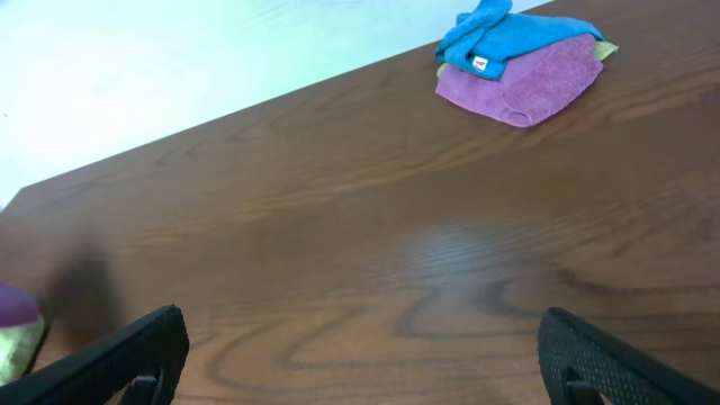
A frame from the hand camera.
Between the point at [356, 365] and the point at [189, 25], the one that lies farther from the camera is the point at [189, 25].
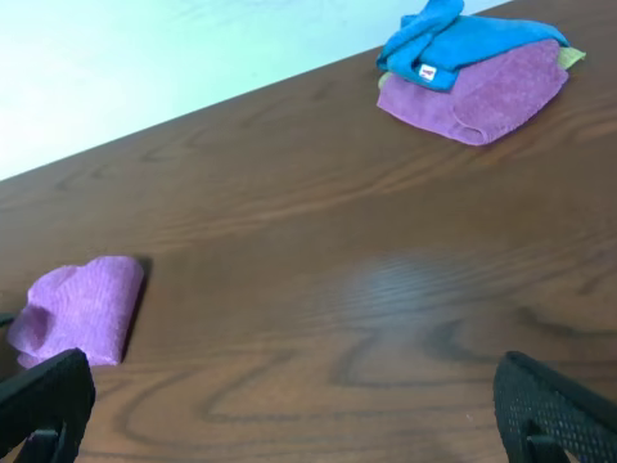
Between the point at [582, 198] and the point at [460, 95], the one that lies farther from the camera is the point at [460, 95].
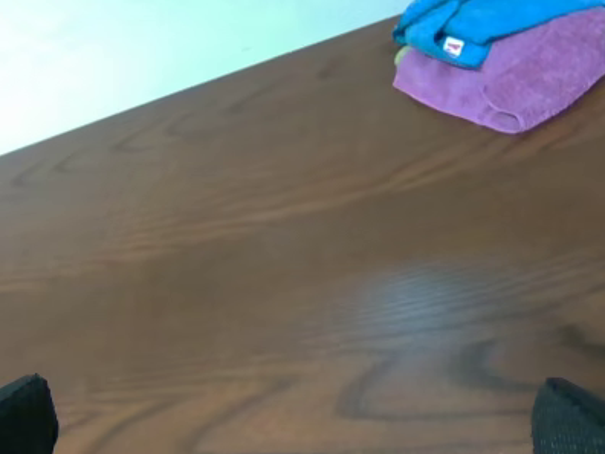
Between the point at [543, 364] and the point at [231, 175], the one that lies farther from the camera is the point at [231, 175].
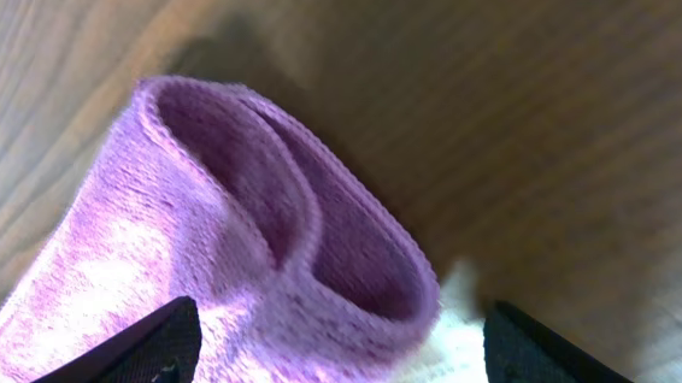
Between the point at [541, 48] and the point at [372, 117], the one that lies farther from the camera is the point at [372, 117].
